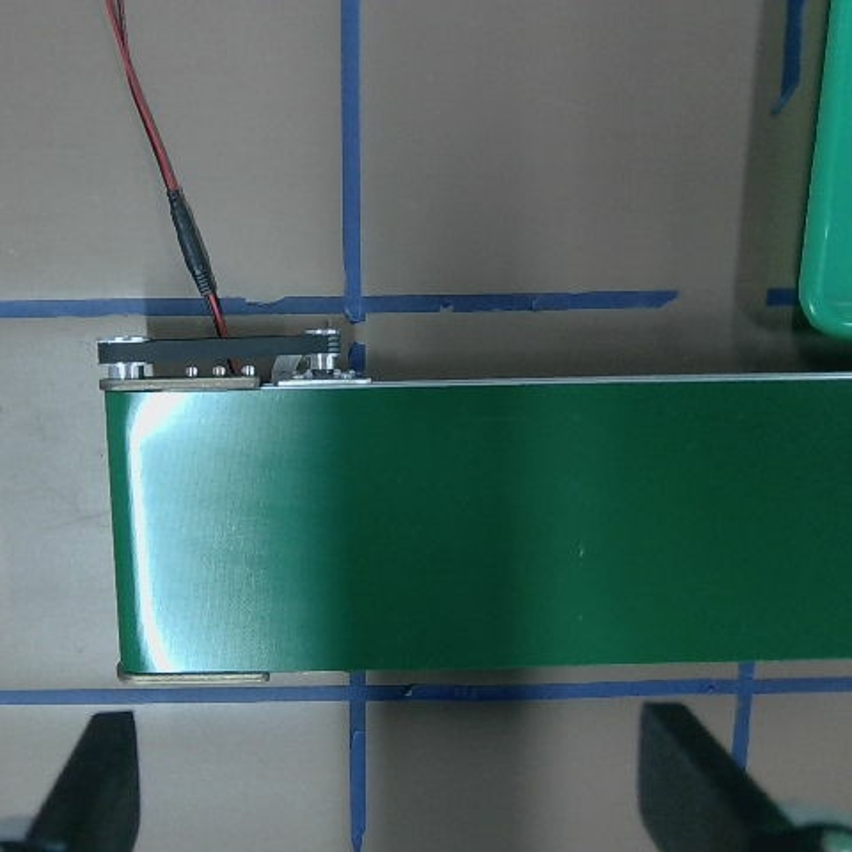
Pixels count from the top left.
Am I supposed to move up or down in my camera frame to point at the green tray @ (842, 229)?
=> up
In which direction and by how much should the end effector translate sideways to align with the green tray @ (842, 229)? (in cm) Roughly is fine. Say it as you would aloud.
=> twenty-eight centimetres right
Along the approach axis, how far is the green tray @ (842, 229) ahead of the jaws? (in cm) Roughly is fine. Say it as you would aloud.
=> thirty-two centimetres
